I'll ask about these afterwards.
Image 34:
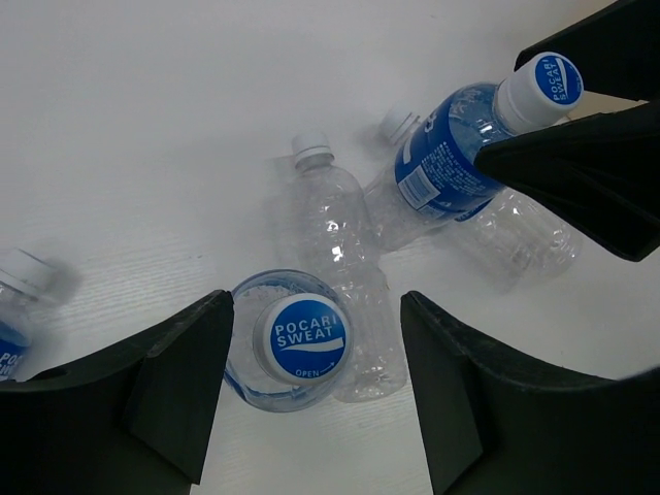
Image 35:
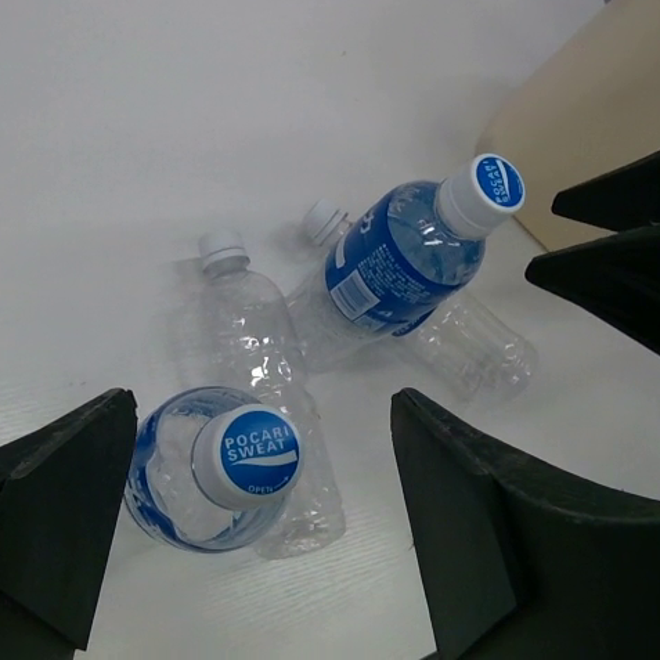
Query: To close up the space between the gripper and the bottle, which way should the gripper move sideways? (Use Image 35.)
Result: Left
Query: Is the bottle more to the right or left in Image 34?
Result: Right
